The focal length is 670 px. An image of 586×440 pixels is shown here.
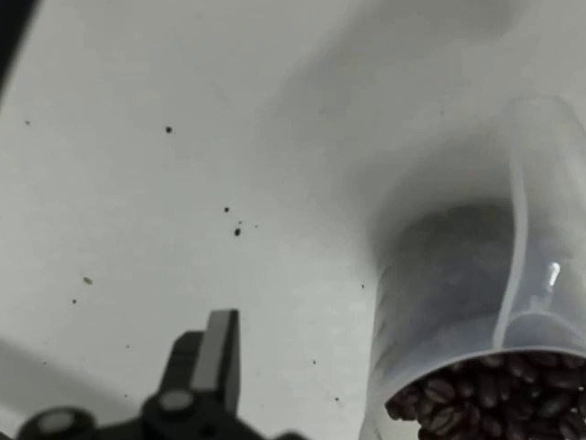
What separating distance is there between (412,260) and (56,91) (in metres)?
0.137

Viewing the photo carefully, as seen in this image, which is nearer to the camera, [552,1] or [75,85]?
[552,1]

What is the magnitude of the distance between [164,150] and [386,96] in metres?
0.081

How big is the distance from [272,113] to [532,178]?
0.092 metres

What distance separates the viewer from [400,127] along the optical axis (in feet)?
0.751

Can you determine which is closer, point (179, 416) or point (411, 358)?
point (179, 416)

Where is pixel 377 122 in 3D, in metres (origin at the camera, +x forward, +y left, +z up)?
(0.228, -0.028, 0.033)

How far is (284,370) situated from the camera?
0.299 m

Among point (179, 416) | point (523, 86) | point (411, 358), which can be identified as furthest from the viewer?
point (523, 86)

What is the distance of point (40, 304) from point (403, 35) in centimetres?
18.8

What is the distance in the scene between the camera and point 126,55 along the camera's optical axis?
0.222 metres

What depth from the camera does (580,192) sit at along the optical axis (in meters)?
0.233

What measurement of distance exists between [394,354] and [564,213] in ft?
0.269

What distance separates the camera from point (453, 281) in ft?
0.687

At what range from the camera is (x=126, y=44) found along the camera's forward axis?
220 millimetres

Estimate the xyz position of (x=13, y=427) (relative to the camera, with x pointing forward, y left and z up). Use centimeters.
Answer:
(30.8, 13.1, -9.7)

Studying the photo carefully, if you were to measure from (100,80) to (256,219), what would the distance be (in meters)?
0.074

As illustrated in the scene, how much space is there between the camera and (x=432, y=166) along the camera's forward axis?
0.773ft

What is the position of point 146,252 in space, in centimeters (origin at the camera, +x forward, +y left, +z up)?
(26.8, 5.9, -1.3)

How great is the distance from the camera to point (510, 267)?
207 millimetres

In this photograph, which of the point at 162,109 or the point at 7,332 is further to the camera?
the point at 7,332

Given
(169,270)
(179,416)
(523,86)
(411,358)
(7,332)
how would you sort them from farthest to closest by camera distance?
(7,332)
(169,270)
(523,86)
(411,358)
(179,416)

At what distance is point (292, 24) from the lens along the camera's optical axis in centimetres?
21.2
